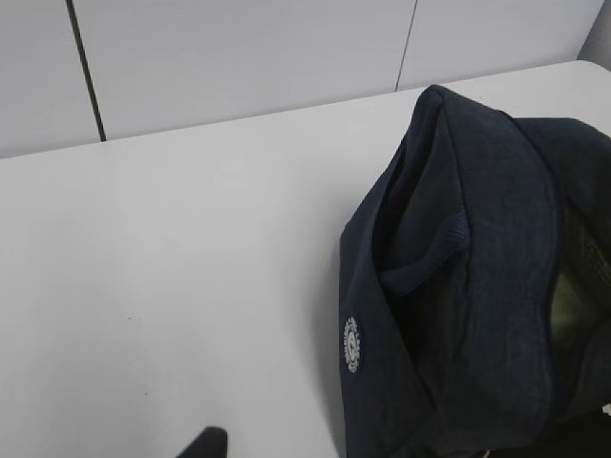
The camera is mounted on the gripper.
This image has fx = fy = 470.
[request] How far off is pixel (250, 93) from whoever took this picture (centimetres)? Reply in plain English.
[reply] Approximately 60.1 cm.
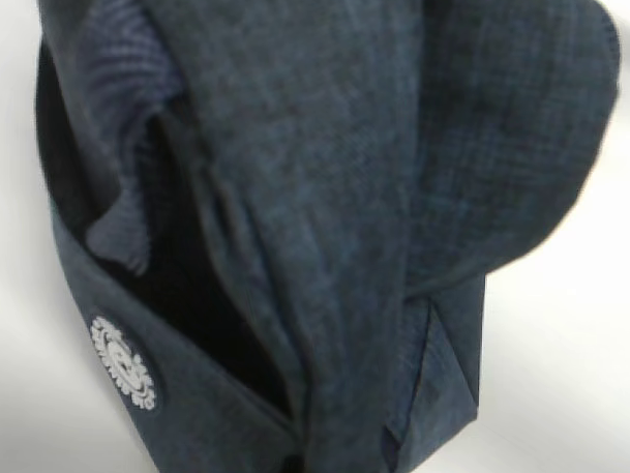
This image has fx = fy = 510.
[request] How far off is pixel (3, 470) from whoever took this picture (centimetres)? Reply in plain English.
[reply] Approximately 22.6 cm.
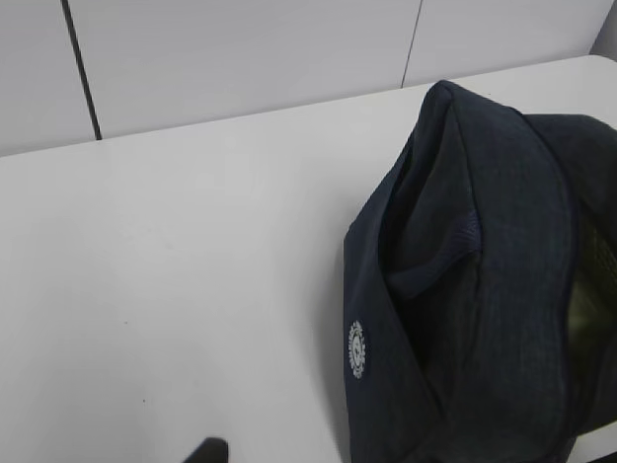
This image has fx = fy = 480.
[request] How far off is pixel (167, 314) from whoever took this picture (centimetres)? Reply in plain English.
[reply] Approximately 40.8 cm.
